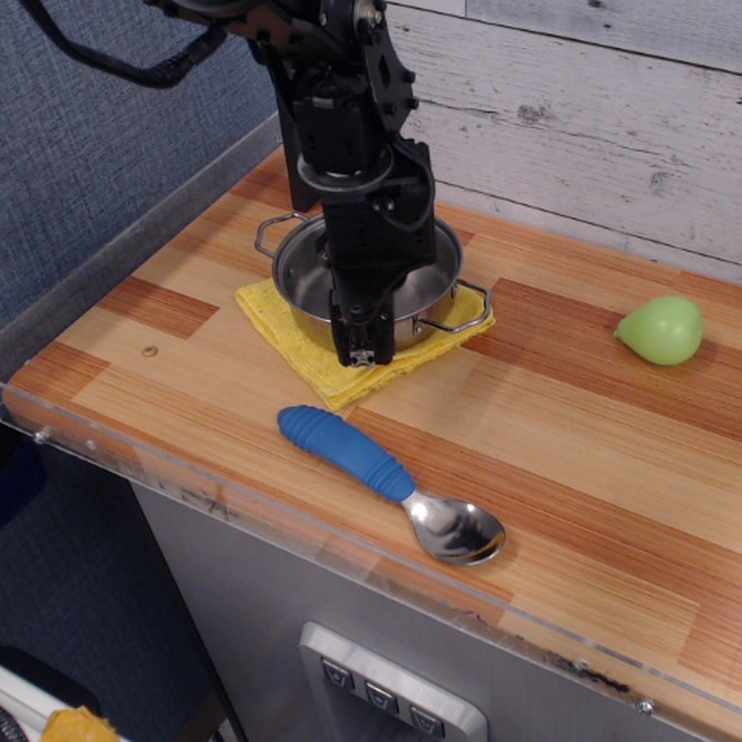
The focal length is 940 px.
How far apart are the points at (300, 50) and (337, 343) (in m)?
0.144
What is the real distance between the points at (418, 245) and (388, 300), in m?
0.029
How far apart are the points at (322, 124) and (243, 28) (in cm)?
6.2
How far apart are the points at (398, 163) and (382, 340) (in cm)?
9.0
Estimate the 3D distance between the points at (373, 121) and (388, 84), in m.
0.016
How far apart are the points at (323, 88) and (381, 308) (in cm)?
9.8
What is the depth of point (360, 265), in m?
0.415
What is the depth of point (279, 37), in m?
0.316
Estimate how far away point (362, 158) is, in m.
0.377
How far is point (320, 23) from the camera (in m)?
0.309
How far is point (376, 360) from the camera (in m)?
0.455
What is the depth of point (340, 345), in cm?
43.4
